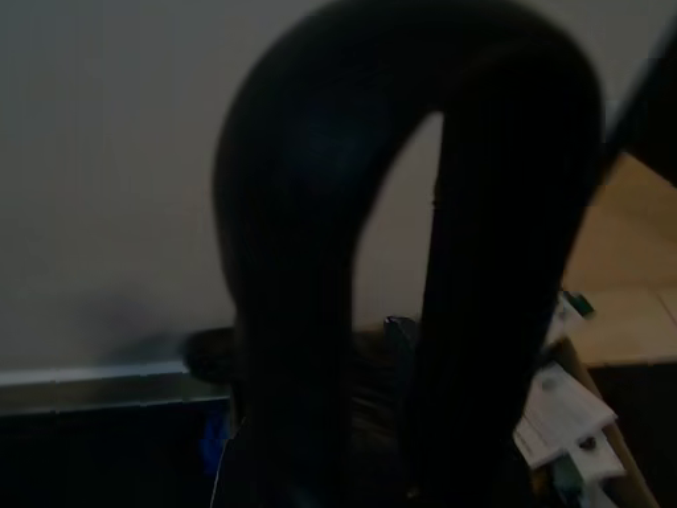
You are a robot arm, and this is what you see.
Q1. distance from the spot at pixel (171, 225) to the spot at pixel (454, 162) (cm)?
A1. 46.1 centimeters

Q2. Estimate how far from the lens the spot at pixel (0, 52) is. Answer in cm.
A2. 34.5 centimeters

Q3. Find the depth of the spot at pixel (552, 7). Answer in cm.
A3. 38.5 centimeters

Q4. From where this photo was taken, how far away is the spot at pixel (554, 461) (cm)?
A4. 60.9 centimeters

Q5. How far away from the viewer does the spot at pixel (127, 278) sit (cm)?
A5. 54.0 centimeters

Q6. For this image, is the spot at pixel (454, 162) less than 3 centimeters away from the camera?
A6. no

